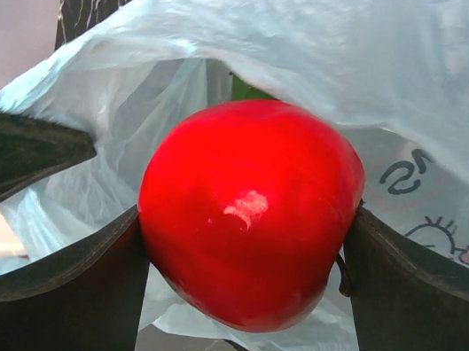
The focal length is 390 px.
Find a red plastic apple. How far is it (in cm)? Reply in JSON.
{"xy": [252, 188], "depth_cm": 10.2}
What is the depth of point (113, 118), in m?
0.168
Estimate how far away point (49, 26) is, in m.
0.633
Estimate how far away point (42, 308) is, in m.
0.068
